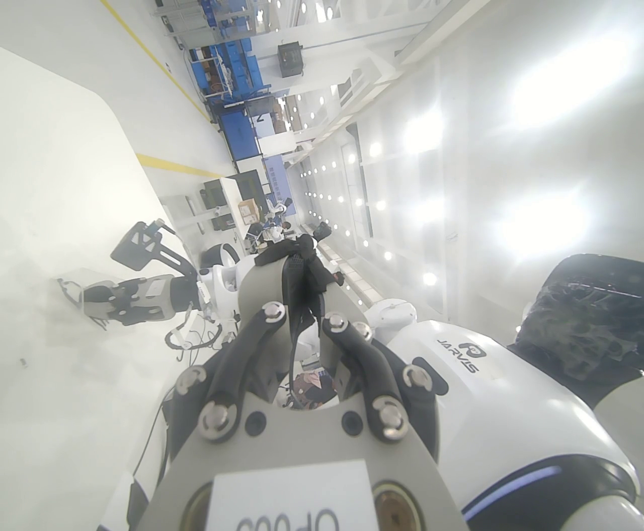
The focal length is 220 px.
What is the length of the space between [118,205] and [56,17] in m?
2.097

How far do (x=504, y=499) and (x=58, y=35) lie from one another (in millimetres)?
2724

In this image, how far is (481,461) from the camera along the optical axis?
26.7 centimetres

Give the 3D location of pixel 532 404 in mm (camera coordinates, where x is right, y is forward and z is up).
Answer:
(287, 289, -181)

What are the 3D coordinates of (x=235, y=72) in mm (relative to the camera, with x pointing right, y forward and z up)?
(-1510, 4551, 3876)

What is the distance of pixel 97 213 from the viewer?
42.9 cm

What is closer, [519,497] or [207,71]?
[519,497]

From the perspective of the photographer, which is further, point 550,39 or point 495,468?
point 550,39

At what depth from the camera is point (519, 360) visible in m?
0.350

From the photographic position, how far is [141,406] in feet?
1.283

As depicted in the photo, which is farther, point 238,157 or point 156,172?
point 238,157

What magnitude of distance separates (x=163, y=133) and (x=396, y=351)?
318.3 cm

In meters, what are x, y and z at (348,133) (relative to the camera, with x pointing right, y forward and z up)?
(1.111, 6.353, 3.691)

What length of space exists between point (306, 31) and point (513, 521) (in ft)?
20.506

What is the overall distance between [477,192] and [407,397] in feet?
16.235

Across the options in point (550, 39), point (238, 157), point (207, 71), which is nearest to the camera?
point (550, 39)

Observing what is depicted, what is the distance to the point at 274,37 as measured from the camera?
429.2 centimetres

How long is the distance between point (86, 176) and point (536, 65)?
16.041 ft

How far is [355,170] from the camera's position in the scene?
6373 mm

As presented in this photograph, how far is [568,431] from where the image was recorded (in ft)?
0.890

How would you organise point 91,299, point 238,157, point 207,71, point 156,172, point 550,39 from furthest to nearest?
point 238,157
point 207,71
point 550,39
point 156,172
point 91,299

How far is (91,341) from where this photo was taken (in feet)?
1.115

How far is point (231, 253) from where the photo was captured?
251.7cm
